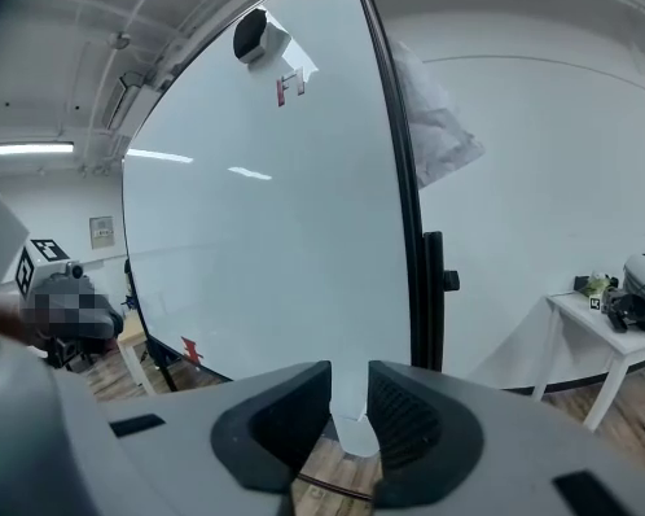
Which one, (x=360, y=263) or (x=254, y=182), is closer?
(x=360, y=263)

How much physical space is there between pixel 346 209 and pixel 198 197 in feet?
1.099

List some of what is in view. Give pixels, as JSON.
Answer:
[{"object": "white holder", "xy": [354, 434]}]

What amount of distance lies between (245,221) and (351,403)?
36.3 centimetres

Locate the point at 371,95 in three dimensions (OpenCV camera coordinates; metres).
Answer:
(0.055, -0.205, 0.203)

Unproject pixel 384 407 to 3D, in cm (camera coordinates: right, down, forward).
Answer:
(3.0, 7.7, 8.1)

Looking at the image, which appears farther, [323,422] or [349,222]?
[349,222]

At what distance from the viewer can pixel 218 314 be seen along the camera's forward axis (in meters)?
0.413

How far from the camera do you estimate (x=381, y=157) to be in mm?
212

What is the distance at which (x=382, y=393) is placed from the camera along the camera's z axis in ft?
0.274

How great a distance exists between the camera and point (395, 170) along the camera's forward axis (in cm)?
20.7

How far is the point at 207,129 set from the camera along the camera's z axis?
348mm

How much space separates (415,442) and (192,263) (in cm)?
51.9

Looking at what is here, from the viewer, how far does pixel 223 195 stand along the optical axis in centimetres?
34.4

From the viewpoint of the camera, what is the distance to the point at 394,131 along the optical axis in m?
0.198

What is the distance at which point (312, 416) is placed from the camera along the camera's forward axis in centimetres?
7.6

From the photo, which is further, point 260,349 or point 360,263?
point 260,349

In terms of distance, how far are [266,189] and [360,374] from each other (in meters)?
0.320
